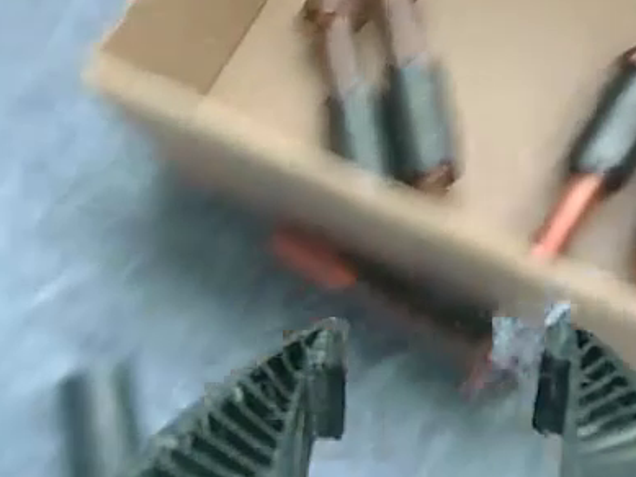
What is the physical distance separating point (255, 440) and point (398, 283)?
0.105m

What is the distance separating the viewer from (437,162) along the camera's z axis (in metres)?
0.190

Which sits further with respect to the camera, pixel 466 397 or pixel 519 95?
pixel 519 95

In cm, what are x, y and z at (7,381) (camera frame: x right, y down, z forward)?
(-8.0, 3.7, 20.6)

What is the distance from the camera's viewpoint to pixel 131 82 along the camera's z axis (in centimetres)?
16.8

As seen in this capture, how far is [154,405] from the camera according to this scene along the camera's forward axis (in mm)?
198

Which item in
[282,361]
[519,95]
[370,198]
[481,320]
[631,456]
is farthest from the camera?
[519,95]

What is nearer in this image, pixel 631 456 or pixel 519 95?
pixel 631 456

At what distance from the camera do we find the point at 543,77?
0.209 m

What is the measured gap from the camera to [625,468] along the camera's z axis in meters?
0.085

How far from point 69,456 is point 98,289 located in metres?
0.044

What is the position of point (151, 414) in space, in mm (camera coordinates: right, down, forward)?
(-42, 45, 197)

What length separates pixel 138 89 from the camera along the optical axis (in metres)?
0.167

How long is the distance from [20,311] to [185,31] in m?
0.087

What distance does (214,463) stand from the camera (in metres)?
0.088

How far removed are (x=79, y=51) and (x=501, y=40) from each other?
0.130 meters

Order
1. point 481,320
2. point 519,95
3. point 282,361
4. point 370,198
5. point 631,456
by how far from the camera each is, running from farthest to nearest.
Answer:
point 519,95, point 481,320, point 370,198, point 282,361, point 631,456

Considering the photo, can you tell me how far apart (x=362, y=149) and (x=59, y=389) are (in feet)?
0.314

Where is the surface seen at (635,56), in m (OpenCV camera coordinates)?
(0.088, -0.051, 0.196)

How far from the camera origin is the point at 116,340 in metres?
0.205

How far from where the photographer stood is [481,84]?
21.1 centimetres

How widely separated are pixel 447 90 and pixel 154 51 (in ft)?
0.267

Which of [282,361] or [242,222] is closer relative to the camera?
[282,361]
